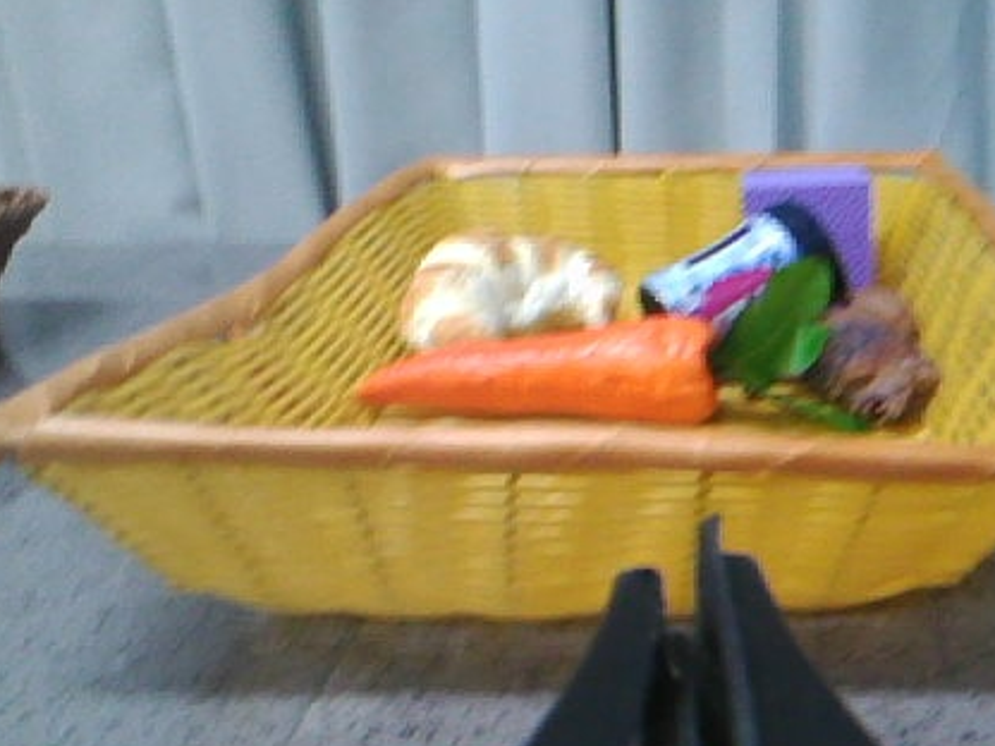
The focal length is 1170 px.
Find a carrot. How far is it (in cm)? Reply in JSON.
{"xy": [639, 369], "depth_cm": 43.6}
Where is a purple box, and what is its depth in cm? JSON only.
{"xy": [835, 192], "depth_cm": 53.9}
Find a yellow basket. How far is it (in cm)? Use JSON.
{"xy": [214, 441], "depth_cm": 27.2}
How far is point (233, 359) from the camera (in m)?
0.408
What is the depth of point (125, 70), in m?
0.775
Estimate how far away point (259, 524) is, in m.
0.289
